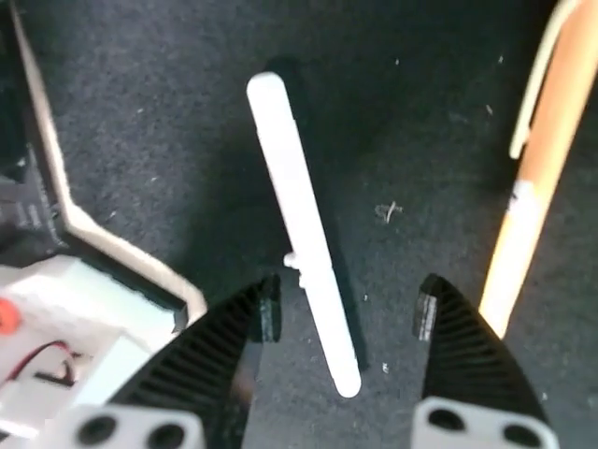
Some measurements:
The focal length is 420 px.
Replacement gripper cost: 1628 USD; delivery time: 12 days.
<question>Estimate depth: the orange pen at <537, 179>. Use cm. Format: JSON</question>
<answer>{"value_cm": 13.4}</answer>
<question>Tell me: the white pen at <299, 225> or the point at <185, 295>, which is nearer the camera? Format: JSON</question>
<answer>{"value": "white pen at <299, 225>"}</answer>
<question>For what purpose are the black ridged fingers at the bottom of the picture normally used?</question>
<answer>Gripping and holding objects.</answer>
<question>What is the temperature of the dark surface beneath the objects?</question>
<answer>Cannot be determined from the photo.</answer>
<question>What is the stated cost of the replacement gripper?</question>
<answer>1628 USD.</answer>
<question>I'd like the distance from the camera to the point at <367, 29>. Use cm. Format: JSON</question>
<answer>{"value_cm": 13.1}</answer>
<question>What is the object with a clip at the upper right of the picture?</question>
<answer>An orange pen.</answer>
